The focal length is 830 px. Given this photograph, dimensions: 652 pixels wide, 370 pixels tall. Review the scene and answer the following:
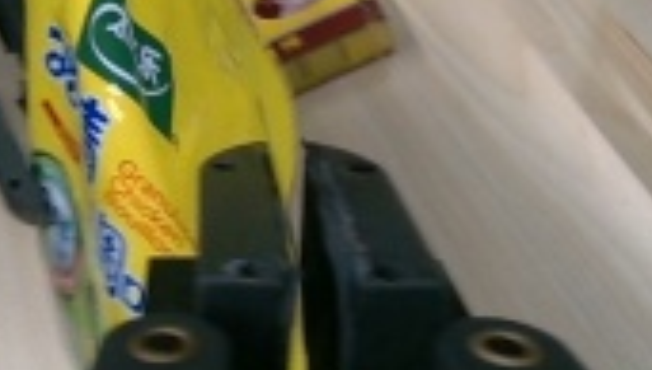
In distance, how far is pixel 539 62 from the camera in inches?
12.09

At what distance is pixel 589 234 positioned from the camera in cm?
27.1

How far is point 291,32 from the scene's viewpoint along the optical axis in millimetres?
312

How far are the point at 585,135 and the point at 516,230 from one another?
0.135ft

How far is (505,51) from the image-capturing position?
1.028 feet

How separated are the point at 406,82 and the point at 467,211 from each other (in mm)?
60

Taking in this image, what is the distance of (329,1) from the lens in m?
0.315

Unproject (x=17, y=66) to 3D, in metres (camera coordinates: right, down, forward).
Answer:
(-0.146, -0.056, 0.373)

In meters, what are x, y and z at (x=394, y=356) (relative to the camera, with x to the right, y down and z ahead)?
(0.006, 0.016, 0.078)

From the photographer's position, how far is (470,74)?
312mm

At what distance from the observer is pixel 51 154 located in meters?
0.159

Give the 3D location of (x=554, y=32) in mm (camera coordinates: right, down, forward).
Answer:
(81, -56, 313)

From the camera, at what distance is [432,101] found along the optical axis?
310 mm

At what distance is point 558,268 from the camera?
26.7cm

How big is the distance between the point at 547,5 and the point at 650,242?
10.1 centimetres
